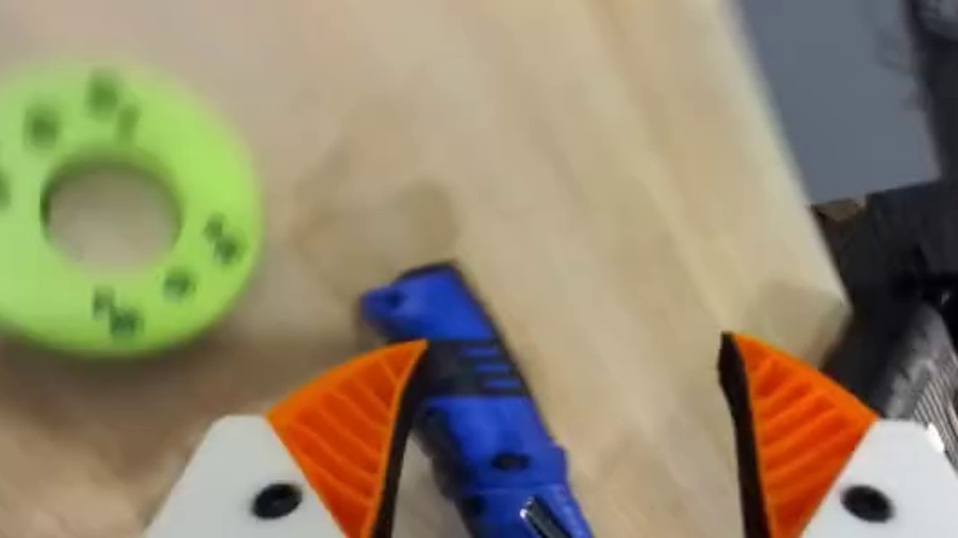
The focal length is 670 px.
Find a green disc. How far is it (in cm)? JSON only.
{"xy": [66, 119], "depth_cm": 20.0}
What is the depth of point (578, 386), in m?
0.353
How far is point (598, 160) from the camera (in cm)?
36.0
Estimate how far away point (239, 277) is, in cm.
23.2
